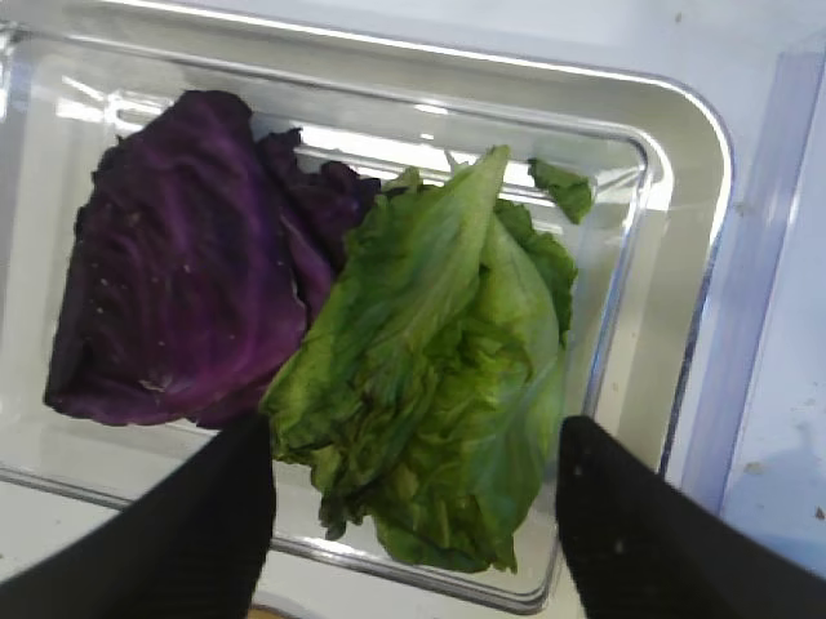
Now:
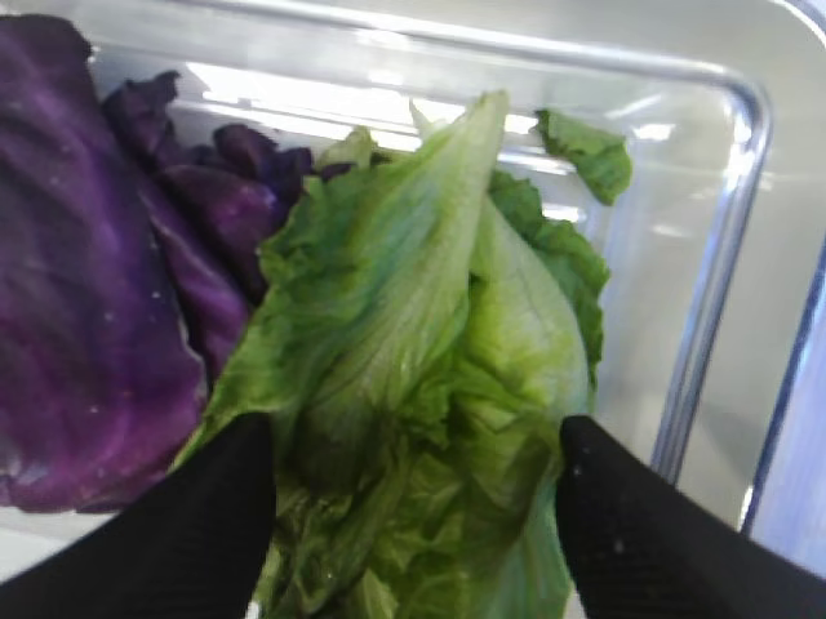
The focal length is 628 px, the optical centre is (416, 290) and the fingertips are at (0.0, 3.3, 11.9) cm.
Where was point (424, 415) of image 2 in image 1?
[448, 347]
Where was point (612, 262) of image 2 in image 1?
[579, 263]
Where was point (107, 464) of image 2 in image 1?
[235, 376]
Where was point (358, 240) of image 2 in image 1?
[407, 238]
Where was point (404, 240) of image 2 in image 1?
[437, 240]
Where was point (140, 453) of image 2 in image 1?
[257, 368]
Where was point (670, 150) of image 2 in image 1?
[616, 187]
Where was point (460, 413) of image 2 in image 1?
[471, 347]
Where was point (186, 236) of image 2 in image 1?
[300, 228]
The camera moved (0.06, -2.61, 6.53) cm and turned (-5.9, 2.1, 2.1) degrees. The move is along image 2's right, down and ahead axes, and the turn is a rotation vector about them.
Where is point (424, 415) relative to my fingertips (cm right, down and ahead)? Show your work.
Match in image 1: (448, 347)
Lens distortion: small
With the camera's turn undone = (448, 347) rotated by (5.9, -2.1, -2.1) degrees = (426, 281)
Disparity in y = 281 − 415 = -134 px
Pixels from centre = 281 − 290 = -9 px
Depth = (focal length × move down − pixels from centre × move ahead) ÷ disparity = (628 × (-2.61) − (-9) × 6.53) ÷ (-134) = (-1639.08 − (-58.77)) ÷ (-134) = -1580.31 ÷ (-134) = 11.8 cm
Right of the camera = (x − centre x) × depth ÷ focal length = (424 − 416) × 11.8 ÷ 628 = 0.2 cm
Down from the camera = (y − centre y) × depth ÷ focal length = (415 − 290) × 11.8 ÷ 628 = 2.3 cm
Offset = (right, down, depth) − fingertips = (0.2, 2.3, 11.8) − (0.0, 3.3, 11.9) = (0.2, -1.0, -0.1) cm
Between the fingers? yes
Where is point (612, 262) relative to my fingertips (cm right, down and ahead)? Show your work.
Match in image 1: (579, 263)
Lens distortion: small
With the camera's turn undone = (579, 263) rotated by (5.9, -2.1, -2.1) degrees = (554, 193)
Disparity in y = 193 − 262 = -69 px
Pixels from centre = 193 − 290 = -97 px
Depth = (focal length × move down − pixels from centre × move ahead) ÷ disparity = (628 × (-2.61) − (-97) × 6.53) ÷ (-69) = (-1639.08 − (-633.41)) ÷ (-69) = -1005.67 ÷ (-69) = 14.6 cm
Right of the camera = (x − centre x) × depth ÷ focal length = (612 − 416) × 14.6 ÷ 628 = 4.6 cm
Down from the camera = (y − centre y) × depth ÷ focal length = (262 − 290) × 14.6 ÷ 628 = -0.7 cm
Offset = (right, down, depth) − fingertips = (4.6, -0.7, 14.6) − (0.0, 3.3, 11.9) = (4.6, -4.0, 2.7) cm
Between the fingers? no
